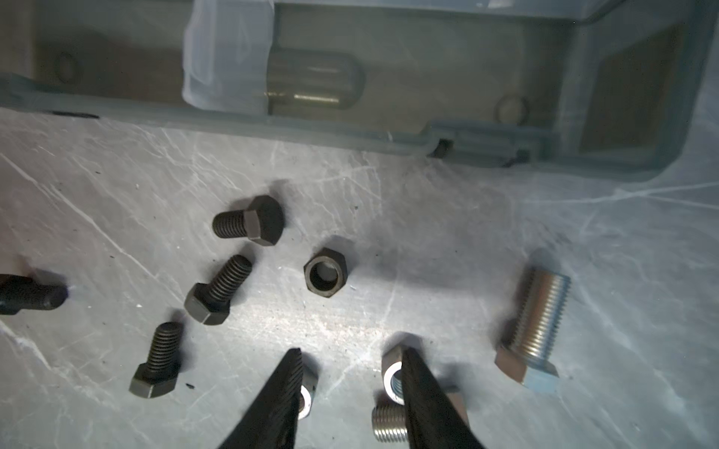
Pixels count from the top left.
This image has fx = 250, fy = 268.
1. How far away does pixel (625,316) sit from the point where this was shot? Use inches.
4.9 inches.
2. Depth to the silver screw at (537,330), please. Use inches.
4.6 inches.
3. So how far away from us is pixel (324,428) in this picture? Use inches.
6.0 inches.
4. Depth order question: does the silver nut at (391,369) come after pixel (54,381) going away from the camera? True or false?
False.
